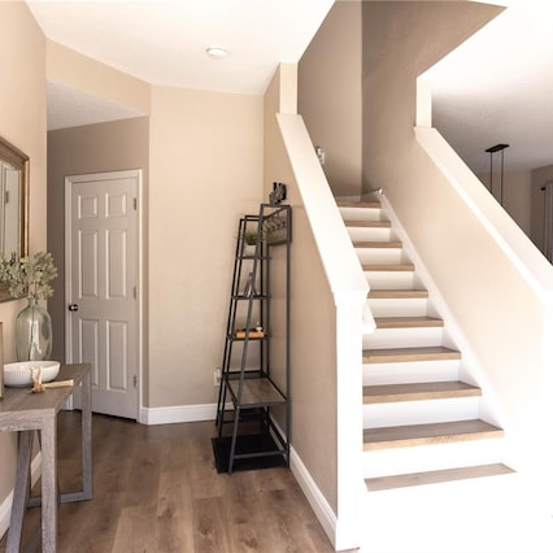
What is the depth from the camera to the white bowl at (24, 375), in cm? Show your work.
Edges: (3, 375), (59, 372)
Real size across the view ≈ 24.5 cm
Size in pixels = sqrt((59 - 3)^2 + (375 - 372)^2) = 56 px
Focal length ≈ 550 px
Distance from the camera = focal length * real size / size in pixels = 550 * 24.5 / 56 = 240.6 cm
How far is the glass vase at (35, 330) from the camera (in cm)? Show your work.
Edges: (32, 299), (34, 361)
Real size across the view ≈ 29.6 cm
Size in pixels = sqrt((34 - 32)^2 + (361 - 299)^2) = 62 px
Distance from the camera = focal length * real size / size in pixels = 550 * 29.6 / 62 = 262.6 cm
